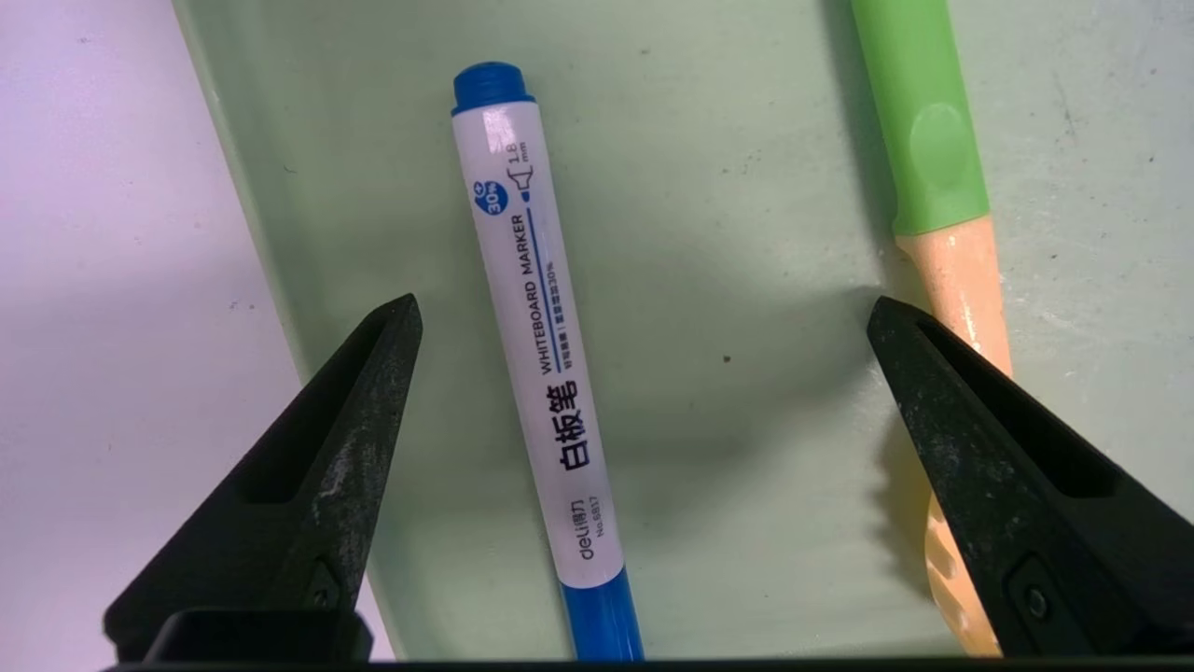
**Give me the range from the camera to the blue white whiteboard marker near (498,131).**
10 centimetres

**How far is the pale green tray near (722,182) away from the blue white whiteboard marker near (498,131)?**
4 centimetres

